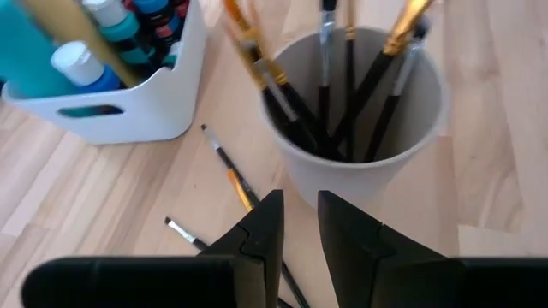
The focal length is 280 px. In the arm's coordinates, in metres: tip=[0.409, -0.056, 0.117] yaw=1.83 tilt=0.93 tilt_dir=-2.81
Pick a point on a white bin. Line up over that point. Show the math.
White bin: pixel (128, 120)
Going straight down, the gripper lands at: (306, 267)
Offset right in the image: about -0.151 m
Offset up in the image: about 0.120 m
Image right, in the arm's axes = (cos(yaw), sin(yaw)) = (cos(1.83), sin(1.83)) = (-0.256, 0.967)
Image up, in the arm's axes = (-sin(yaw), cos(yaw)) = (-0.967, -0.256)
Move = offset right * image right + offset up * image up = -0.151 * (-0.256, 0.967) + 0.120 * (-0.967, -0.256) = (-0.077, -0.177) m
New position = tip + move = (0.409, -0.056) + (-0.077, -0.177) = (0.332, -0.233) m
Length of the move = sqrt((-0.077)^2 + (-0.177)^2) = 0.193 m
Lined up before the move (within 0.02 m)? 0.193 >= 0.02, so no
